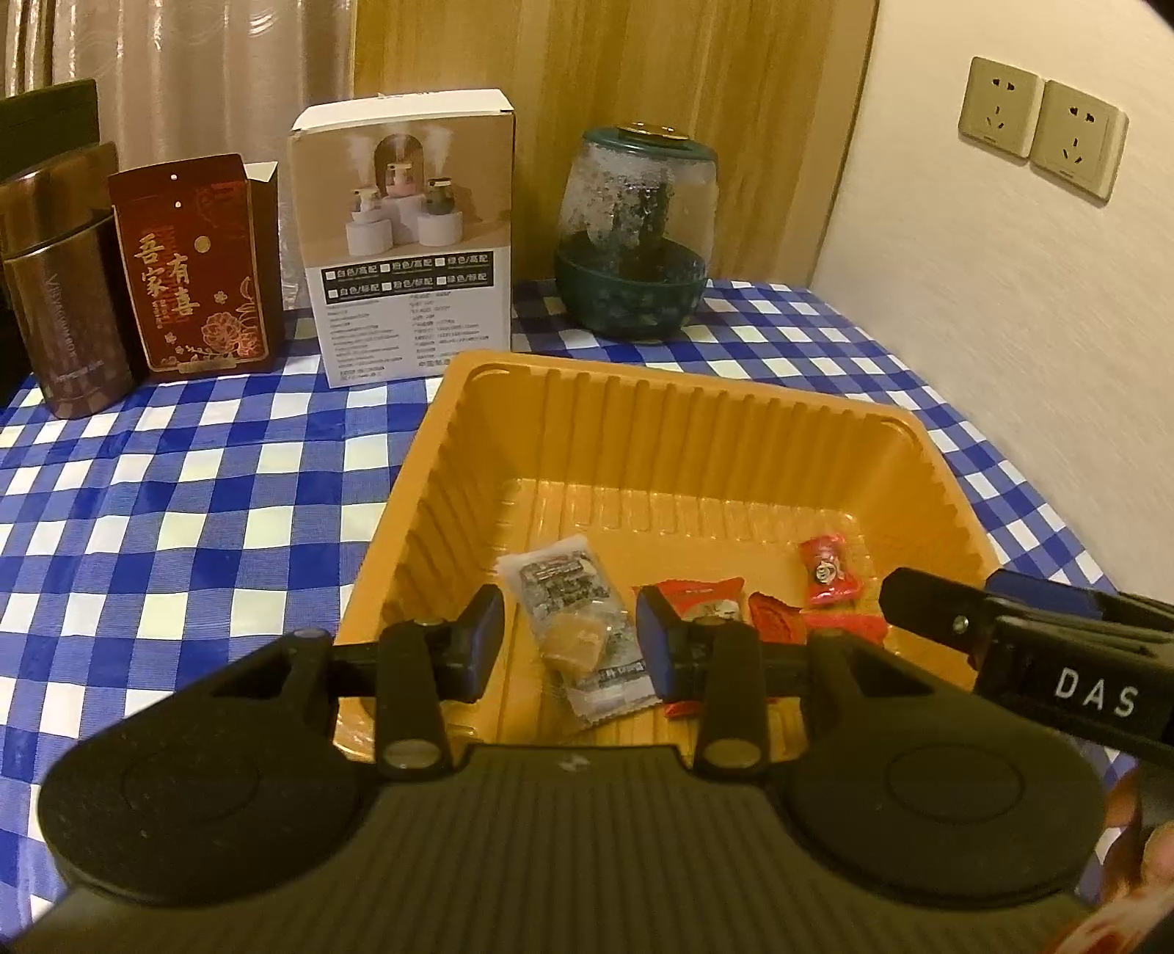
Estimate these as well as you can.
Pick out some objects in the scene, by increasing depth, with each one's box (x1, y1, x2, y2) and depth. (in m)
- red candy wrapper: [747, 592, 889, 645]; 0.227 m
- clear plastic snack packet: [495, 535, 658, 726]; 0.231 m
- red candy wrapper: [655, 578, 745, 718]; 0.232 m
- red candy wrapper: [799, 534, 863, 607]; 0.254 m
- red paper box: [109, 154, 284, 380]; 0.281 m
- white product box: [288, 90, 514, 387]; 0.288 m
- orange plastic tray: [338, 352, 998, 760]; 0.305 m
- glass jar: [555, 123, 718, 338]; 0.376 m

